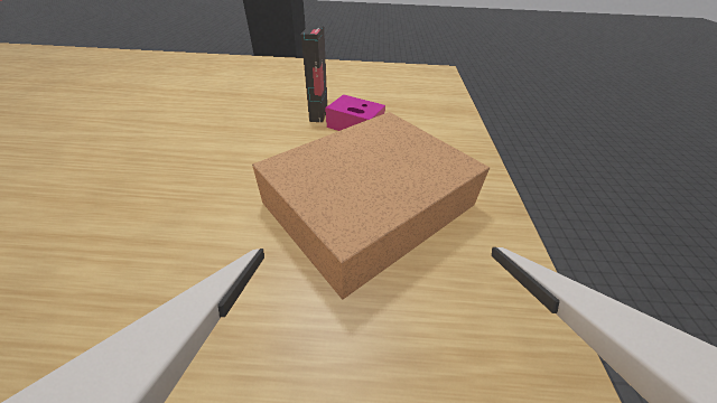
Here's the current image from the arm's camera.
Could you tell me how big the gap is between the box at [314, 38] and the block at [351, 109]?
1.1cm.
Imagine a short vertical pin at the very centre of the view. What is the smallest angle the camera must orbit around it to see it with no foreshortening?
44°.
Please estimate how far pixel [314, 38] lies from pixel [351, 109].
9.8cm.
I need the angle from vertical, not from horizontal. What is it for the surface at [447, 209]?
0°.
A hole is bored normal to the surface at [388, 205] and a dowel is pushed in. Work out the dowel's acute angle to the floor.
90°.
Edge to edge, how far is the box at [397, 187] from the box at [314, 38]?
10.4cm.
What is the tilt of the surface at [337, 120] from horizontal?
90°.
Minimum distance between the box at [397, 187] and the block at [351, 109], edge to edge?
2.7cm.
